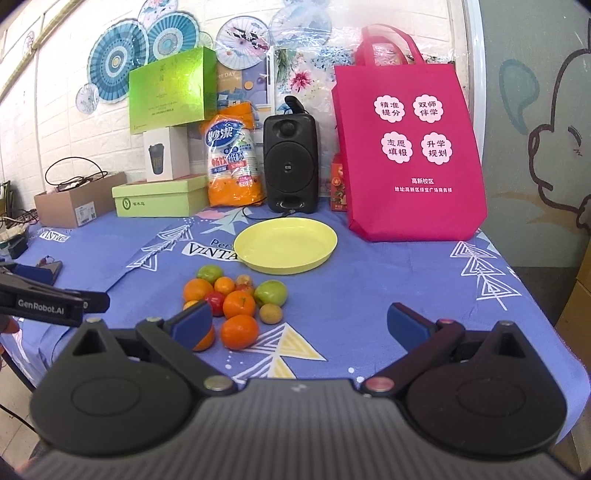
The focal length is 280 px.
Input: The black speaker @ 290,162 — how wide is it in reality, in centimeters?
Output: 12.8 cm
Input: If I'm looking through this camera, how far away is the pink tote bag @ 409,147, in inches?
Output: 20.3 in
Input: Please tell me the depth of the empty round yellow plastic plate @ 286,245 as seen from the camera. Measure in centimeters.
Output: 50.7 cm
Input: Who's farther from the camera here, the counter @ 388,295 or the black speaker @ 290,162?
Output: the black speaker
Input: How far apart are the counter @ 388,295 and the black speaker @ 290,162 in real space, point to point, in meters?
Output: 0.374 m
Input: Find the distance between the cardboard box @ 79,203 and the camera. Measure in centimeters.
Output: 62.9 cm
